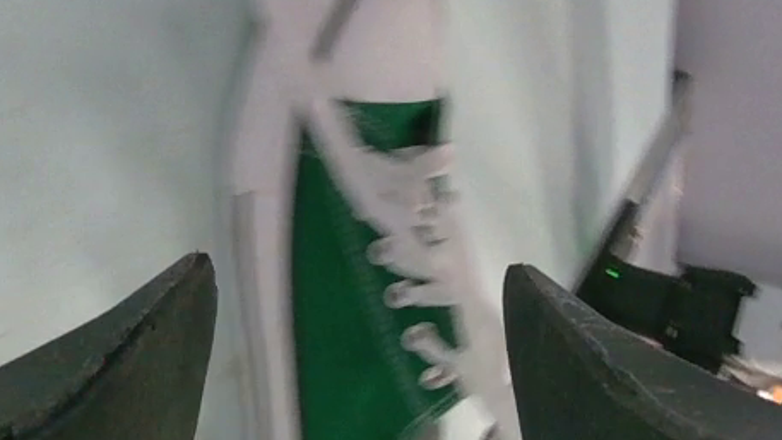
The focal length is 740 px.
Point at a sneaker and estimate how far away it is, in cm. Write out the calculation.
Location: (370, 322)
Edge pixels: (236, 266), (468, 248)
Size in the image = √((468 − 236)² + (266 − 248)²) = 233 px
Real size ≈ 8.9 cm
Distance from the camera = focal length × real size ÷ size in the image = 740 × 8.9 ÷ 233 = 28.3 cm
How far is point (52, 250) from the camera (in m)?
0.21
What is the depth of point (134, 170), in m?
0.22
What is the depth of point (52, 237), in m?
0.20
